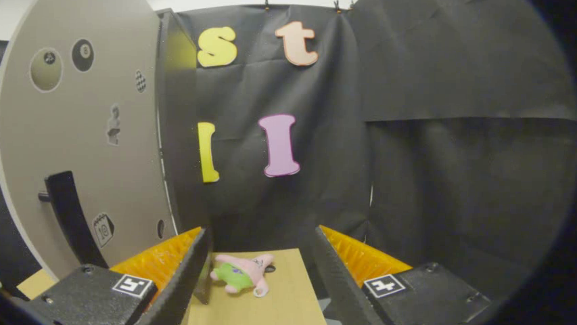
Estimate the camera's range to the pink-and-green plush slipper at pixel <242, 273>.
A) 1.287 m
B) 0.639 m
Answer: B) 0.639 m
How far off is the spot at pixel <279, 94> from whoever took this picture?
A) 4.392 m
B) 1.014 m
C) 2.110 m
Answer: B) 1.014 m
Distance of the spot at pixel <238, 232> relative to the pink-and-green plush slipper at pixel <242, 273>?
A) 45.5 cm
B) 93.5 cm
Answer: A) 45.5 cm
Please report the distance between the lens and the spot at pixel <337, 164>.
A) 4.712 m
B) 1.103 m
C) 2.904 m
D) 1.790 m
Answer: B) 1.103 m
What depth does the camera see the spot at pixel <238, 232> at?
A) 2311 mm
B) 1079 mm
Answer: B) 1079 mm
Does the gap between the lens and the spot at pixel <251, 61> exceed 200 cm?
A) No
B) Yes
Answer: A) No
